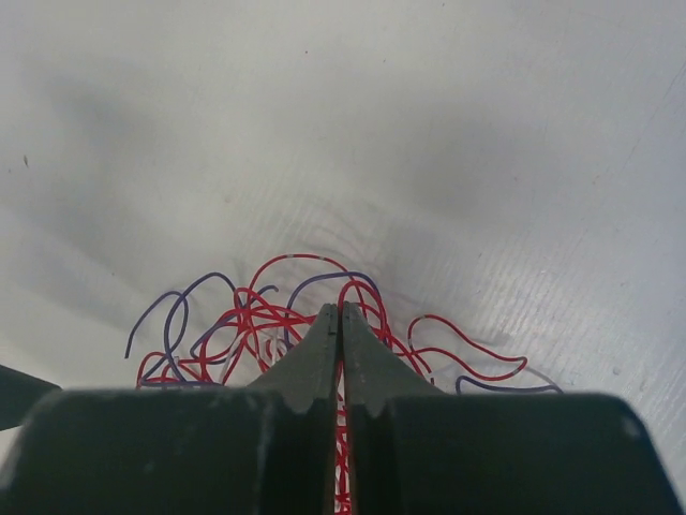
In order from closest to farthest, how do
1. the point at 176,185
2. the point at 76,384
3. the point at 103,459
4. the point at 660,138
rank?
1. the point at 103,459
2. the point at 660,138
3. the point at 176,185
4. the point at 76,384

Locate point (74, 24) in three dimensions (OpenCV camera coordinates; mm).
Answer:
(-151, -134, 232)

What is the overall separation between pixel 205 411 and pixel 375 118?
0.605 ft

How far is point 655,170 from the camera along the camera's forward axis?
0.565 ft

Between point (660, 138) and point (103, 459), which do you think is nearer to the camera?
point (103, 459)

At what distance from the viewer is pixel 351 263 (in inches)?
8.02

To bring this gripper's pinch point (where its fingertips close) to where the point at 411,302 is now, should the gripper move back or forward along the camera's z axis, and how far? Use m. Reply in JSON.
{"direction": "forward", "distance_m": 0.049}

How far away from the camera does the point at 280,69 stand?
206 mm

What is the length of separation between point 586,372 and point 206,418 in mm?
194

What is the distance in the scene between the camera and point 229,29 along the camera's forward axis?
0.211m

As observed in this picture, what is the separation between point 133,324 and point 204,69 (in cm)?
14.4

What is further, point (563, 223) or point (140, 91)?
point (140, 91)

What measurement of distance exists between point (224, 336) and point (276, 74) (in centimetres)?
13.6

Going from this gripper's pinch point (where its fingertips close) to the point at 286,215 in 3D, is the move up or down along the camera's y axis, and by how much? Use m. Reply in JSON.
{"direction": "up", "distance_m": 0.042}

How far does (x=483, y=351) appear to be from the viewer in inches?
7.56

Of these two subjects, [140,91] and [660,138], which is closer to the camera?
[660,138]

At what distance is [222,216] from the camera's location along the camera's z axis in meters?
0.218

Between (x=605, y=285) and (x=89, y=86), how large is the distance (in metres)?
0.283

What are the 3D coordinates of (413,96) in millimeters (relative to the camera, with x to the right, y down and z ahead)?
(32, -77, 193)

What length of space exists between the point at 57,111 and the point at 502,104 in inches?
9.51

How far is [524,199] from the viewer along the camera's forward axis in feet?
0.605

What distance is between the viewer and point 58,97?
0.237 metres

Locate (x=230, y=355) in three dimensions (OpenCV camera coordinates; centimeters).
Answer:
(-6.0, 4.9, 22.1)

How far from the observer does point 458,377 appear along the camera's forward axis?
19.5 centimetres

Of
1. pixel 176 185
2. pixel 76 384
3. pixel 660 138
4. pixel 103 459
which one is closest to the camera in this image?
pixel 103 459

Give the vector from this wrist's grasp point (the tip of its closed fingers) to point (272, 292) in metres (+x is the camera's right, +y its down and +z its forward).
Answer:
(-0.035, -0.003, 0.064)

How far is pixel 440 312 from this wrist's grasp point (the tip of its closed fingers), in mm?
65
